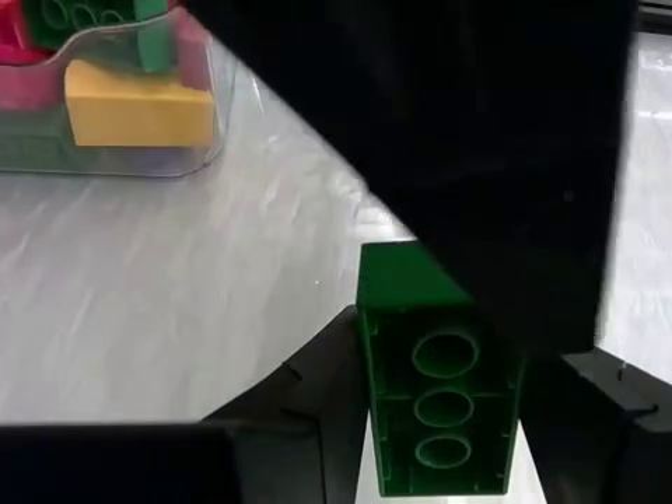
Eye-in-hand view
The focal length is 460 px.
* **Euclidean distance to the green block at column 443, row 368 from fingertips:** 19 millimeters
